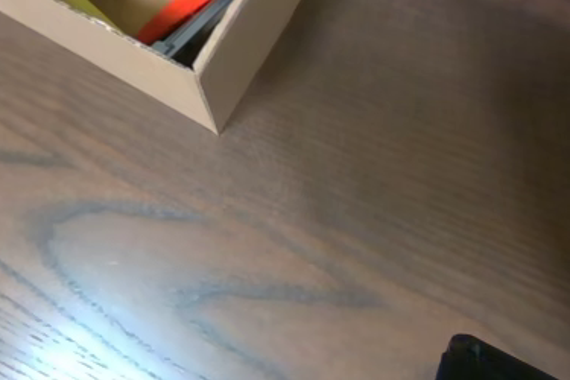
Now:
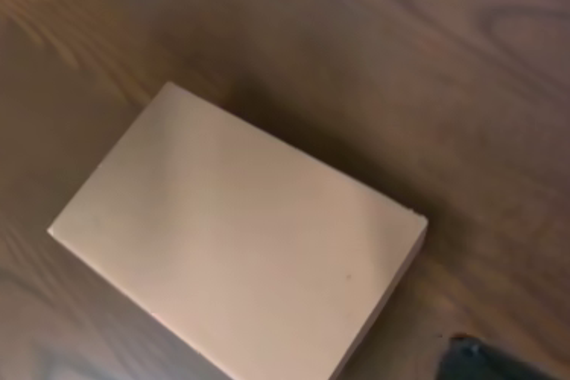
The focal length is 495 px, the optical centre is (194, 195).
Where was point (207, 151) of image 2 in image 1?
out of view
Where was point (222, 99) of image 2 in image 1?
out of view
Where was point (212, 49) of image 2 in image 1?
out of view
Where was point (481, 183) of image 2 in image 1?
out of view
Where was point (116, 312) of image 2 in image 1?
out of view
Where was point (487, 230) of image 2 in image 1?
out of view
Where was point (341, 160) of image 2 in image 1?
out of view
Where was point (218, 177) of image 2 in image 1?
out of view
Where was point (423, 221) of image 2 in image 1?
out of view
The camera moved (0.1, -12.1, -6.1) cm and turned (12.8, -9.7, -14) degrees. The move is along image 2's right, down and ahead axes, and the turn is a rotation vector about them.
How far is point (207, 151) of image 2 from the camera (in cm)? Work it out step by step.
In image 1: out of view, so can't triangulate
Depth ≈ 32.2 cm
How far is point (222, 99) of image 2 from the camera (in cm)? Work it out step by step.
In image 1: out of view, so can't triangulate
Depth ≈ 45.4 cm
